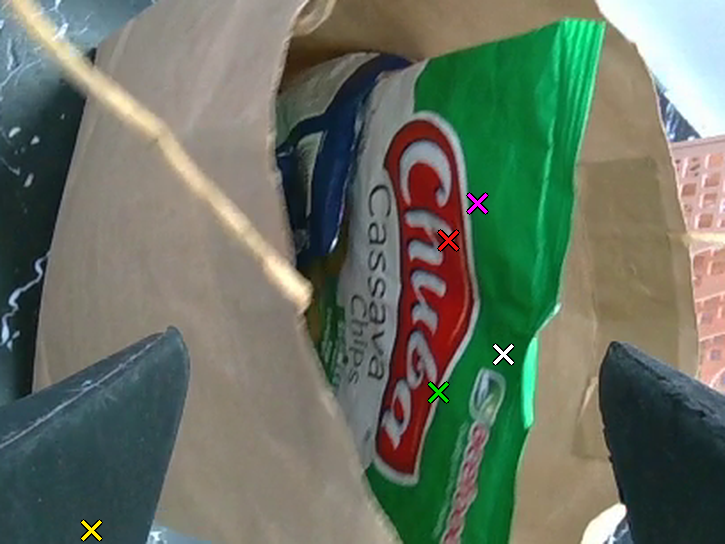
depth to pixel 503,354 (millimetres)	225
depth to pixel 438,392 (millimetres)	245
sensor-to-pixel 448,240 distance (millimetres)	244
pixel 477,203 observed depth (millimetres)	235
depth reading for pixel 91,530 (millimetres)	107
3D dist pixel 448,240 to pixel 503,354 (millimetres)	45
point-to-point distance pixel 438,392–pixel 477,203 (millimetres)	67
